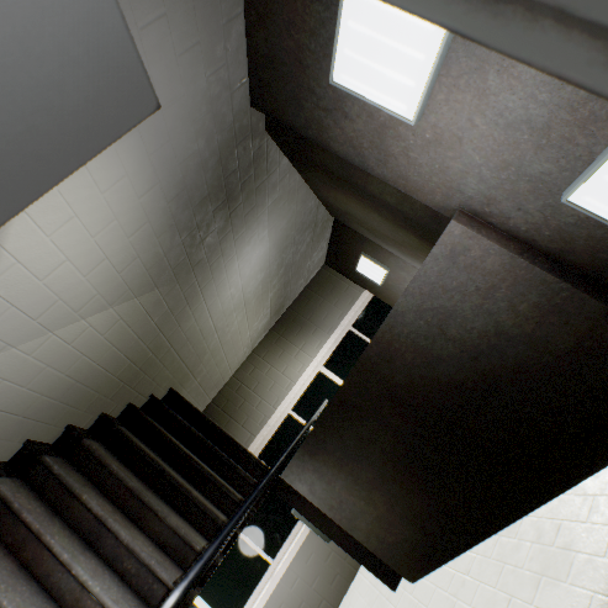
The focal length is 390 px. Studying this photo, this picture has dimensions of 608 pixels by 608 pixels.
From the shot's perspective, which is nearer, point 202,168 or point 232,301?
point 202,168

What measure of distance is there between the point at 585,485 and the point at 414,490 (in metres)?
1.16

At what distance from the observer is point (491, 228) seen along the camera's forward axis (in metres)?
2.17

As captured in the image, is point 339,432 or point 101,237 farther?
point 339,432

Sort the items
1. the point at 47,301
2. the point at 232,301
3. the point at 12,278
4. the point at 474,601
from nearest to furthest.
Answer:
the point at 12,278
the point at 47,301
the point at 474,601
the point at 232,301

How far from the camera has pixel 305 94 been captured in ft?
7.36

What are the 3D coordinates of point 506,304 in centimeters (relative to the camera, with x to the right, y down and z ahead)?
(112, 0, 224)

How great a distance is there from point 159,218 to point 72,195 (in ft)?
2.22

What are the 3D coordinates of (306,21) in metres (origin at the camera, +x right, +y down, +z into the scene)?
(0.01, -1.39, 1.90)

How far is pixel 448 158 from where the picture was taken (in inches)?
79.3

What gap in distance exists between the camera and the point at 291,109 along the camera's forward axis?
7.85ft

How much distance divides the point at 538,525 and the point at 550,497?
194mm

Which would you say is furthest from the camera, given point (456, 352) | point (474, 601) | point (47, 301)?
point (474, 601)

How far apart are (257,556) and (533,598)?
4.14 m

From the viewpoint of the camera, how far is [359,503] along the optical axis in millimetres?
3568

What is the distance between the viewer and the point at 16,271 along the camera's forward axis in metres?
1.80

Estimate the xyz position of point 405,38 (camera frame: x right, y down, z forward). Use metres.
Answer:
(0.42, -1.12, 1.64)

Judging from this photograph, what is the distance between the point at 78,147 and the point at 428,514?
3.47 metres

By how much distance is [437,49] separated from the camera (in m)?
1.60

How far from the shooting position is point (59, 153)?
28.5 inches

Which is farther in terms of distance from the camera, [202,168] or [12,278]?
[202,168]

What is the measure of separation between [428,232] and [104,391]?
2815 mm

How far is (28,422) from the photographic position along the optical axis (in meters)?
2.55
